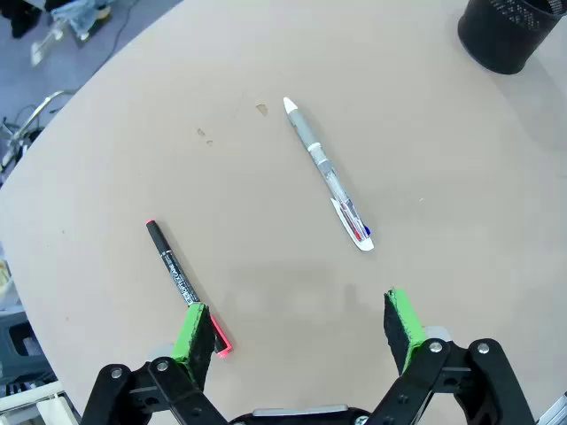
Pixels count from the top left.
How far is the surface at (308, 67) to the black pen at (170, 264)? Measure in centimetres. Number only.
21.0
From where this photo was taken, how far away is the surface at (549, 297)? Measure in centimetres. Number only.
20.6
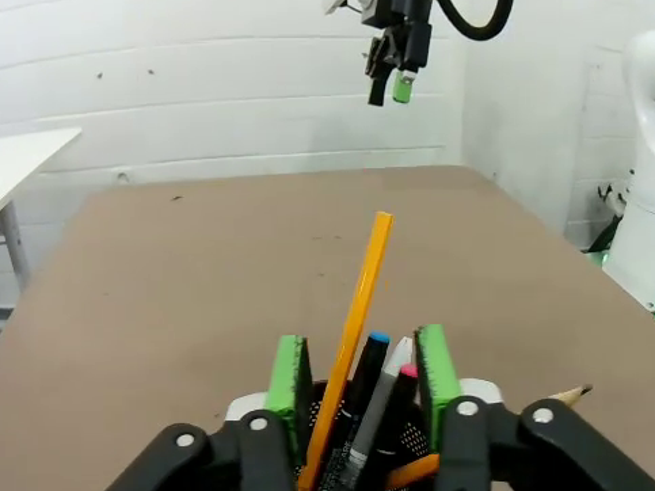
How far is the surface at (221, 170) to the blue-capped dark pen at (372, 358)? Measure in centimetres. Number only.
153.6
From where this photo was taken, how far away is the surface at (570, 437)? Measure in centimetres. Number only.
9.0
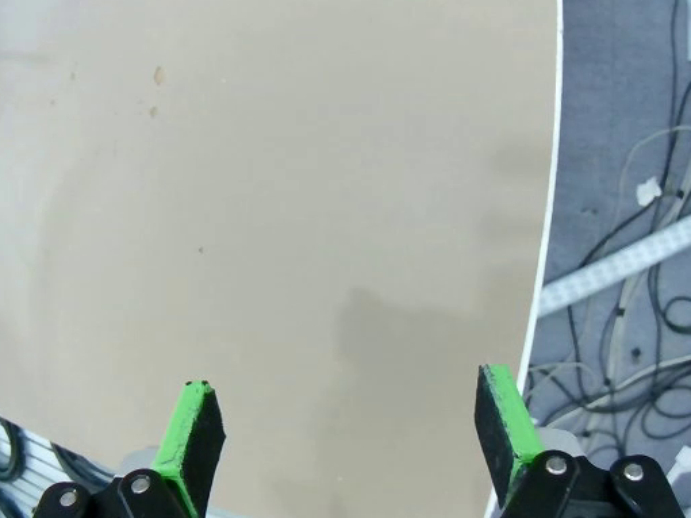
How far is the floor at (664, 281) to the surface at (280, 341)? Measure in centimetres. Number only.
107.8
From where this photo was taken, how far away is the surface at (20, 277)? Measure in centimetres. Number only.
32.6
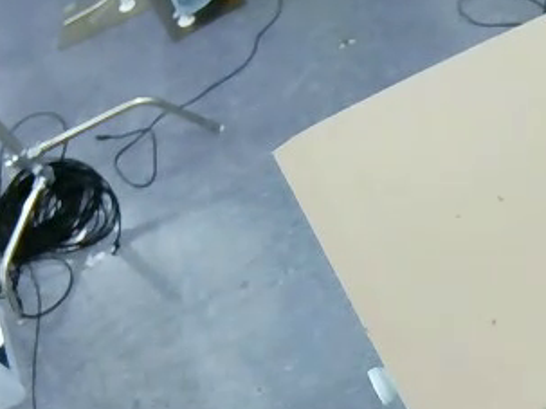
How far is the surface at (240, 292) to the surface at (112, 38)? Measure in centimetres. Number only.
122.0
From where this photo was taken, how far away is the surface at (112, 38)? Measure in centimetres. Number only.
229.0
